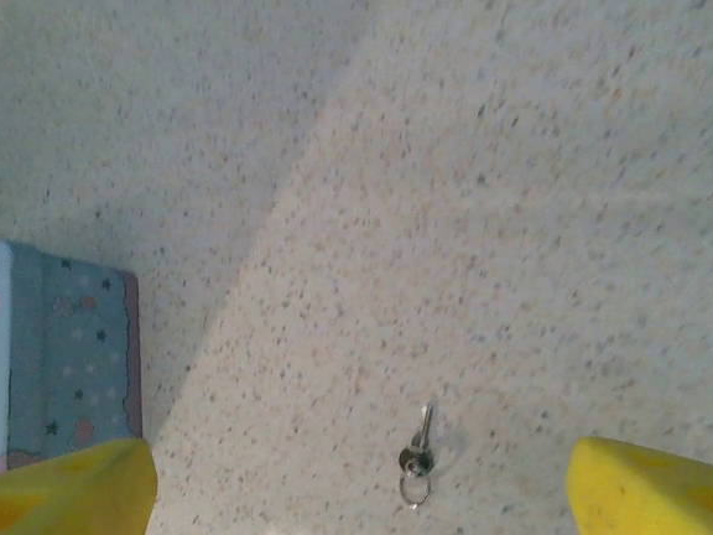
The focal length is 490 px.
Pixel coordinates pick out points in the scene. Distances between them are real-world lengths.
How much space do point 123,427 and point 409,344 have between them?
167mm

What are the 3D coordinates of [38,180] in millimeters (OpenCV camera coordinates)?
(-241, -66, 364)

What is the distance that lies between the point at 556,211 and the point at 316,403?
0.135m

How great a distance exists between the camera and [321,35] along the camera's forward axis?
0.877ft

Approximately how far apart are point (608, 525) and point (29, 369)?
0.241m

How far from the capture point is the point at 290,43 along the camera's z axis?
0.907 ft

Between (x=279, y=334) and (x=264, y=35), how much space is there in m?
0.176

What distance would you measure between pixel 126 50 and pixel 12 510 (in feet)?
1.155

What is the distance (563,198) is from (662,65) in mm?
62

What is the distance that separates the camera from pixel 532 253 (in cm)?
19.6

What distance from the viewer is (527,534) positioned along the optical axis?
17.7 centimetres

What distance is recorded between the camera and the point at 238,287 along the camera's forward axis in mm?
259

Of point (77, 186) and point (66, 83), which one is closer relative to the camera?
point (77, 186)

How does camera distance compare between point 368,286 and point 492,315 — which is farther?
point 368,286

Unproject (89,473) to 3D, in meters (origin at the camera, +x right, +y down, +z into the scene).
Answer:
(-0.042, 0.033, 0.075)

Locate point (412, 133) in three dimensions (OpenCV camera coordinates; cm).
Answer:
(2.7, -6.3, 23.1)

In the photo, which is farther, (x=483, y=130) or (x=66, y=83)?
(x=66, y=83)

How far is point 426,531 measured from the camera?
7.60 inches

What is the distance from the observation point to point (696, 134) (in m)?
0.179

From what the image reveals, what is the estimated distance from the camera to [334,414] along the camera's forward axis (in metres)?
0.221

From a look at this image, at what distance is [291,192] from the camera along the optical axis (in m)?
0.256

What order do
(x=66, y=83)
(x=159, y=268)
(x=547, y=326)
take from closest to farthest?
1. (x=547, y=326)
2. (x=159, y=268)
3. (x=66, y=83)

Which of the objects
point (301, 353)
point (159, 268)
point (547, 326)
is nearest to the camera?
point (547, 326)
